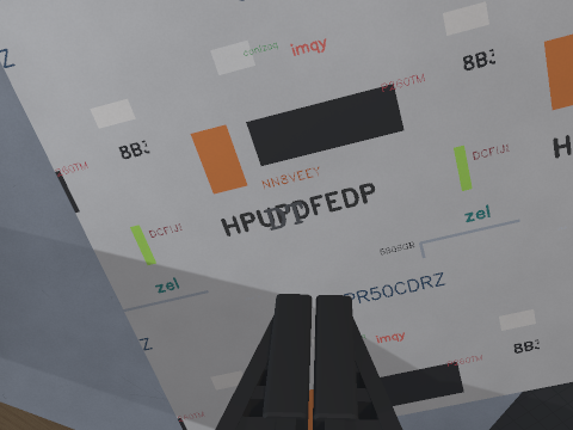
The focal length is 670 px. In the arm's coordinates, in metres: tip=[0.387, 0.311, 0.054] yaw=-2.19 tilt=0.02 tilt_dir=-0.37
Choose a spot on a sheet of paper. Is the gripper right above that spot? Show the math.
Sheet of paper: pixel (339, 180)
Going straight down, the gripper lands at: (320, 133)
Offset right in the image: about 0.008 m
Offset up in the image: about -0.020 m
Image right, in the arm's axes = (cos(yaw), sin(yaw)) = (cos(-2.19), sin(-2.19)) = (-0.580, -0.814)
Image up, in the arm's axes = (-sin(yaw), cos(yaw)) = (0.814, -0.580)
Move = offset right * image right + offset up * image up = 0.008 * (-0.580, -0.814) + (-0.020) * (0.814, -0.580) = (-0.021, 0.005) m
Goal = tip + move = (0.387, 0.311) + (-0.021, 0.005) = (0.366, 0.316) m
Length of the move = sqrt((-0.021)^2 + 0.005^2) = 0.022 m
Lined up (within 0.02 m)? 0.022 >= 0.02, so no
